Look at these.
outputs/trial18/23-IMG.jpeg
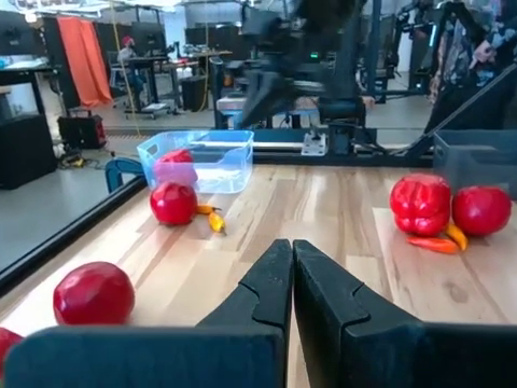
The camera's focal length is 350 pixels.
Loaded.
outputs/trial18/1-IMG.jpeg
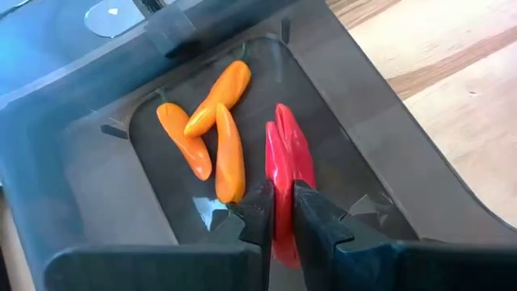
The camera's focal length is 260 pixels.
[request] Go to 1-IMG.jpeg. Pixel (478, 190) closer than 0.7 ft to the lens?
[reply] Yes
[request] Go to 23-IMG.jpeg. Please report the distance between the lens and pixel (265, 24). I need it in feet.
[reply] 1.4 ft
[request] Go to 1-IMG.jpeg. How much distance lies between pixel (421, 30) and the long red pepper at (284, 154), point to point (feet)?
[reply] 0.4 ft
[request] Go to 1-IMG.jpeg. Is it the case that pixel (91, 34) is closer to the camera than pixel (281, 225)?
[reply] No
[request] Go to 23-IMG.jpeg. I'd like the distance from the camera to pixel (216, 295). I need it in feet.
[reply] 1.2 ft
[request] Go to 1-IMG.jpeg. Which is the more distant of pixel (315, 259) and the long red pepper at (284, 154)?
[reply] The long red pepper at (284, 154)
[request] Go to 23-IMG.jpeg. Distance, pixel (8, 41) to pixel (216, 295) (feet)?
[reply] 14.2 ft
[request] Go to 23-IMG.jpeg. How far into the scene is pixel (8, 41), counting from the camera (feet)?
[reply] 11.6 ft
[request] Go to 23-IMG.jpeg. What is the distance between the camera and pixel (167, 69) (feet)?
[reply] 17.3 ft
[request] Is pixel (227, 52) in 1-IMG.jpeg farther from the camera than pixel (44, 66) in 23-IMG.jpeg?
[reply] No
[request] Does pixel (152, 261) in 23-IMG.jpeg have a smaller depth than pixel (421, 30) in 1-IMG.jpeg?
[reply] No
